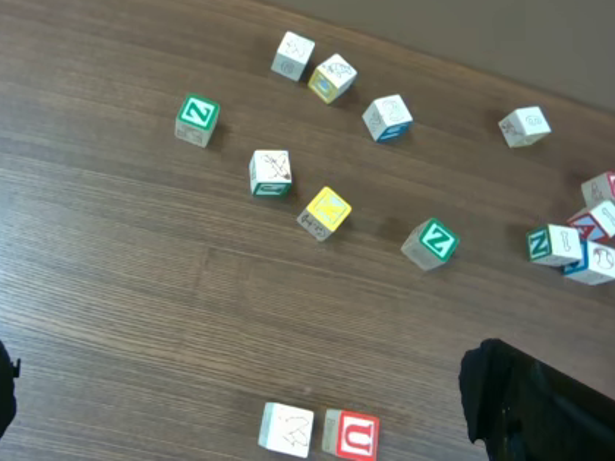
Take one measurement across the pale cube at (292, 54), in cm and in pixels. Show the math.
Actual span ≈ 3.9 cm
Edges: (284, 75), (301, 37)
Span in pixels = √((301 − 284)² + (75 − 37)²) = 42 px
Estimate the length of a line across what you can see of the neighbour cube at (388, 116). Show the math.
Actual span ≈ 4.0 cm
Edges: (367, 128), (406, 108)
Span in pixels = √((406 − 367)² + (128 − 108)²) = 44 px
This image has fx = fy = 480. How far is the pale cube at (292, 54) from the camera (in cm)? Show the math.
Distance from the camera = focal length × actual span / span in pixels = 480 × 3.9 / 42 = 44.6 cm
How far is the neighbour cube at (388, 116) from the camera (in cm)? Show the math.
Distance from the camera = focal length × actual span / span in pixels = 480 × 4.0 / 44 = 43.6 cm
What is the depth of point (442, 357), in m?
0.396
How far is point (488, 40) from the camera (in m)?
0.499
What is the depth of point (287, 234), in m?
0.415
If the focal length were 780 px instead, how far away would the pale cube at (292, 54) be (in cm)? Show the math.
Distance from the camera = focal length × actual span / span in pixels = 780 × 3.9 / 42 = 72.4 cm
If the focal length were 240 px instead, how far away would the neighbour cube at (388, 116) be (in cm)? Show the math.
Distance from the camera = focal length × actual span / span in pixels = 240 × 4.0 / 44 = 21.8 cm
